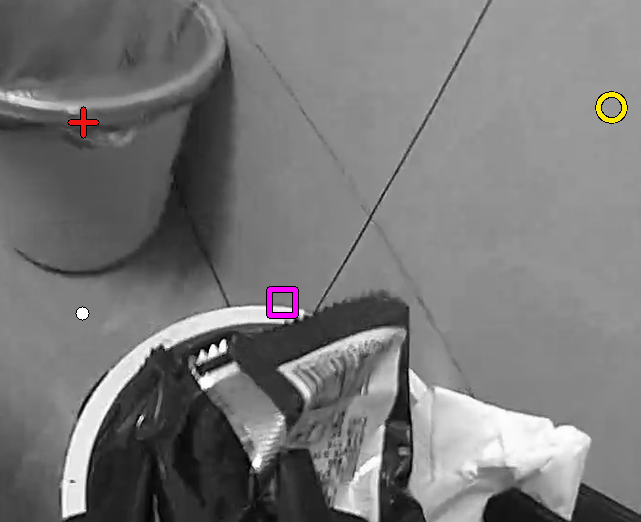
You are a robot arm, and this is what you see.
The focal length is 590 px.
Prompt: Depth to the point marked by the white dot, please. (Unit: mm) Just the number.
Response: 616

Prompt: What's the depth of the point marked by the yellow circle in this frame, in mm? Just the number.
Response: 236

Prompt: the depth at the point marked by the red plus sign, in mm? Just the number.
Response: 426

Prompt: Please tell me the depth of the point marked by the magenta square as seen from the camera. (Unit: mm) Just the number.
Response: 569

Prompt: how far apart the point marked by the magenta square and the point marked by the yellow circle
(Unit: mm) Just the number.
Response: 391

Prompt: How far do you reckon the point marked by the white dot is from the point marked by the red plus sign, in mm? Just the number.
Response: 268

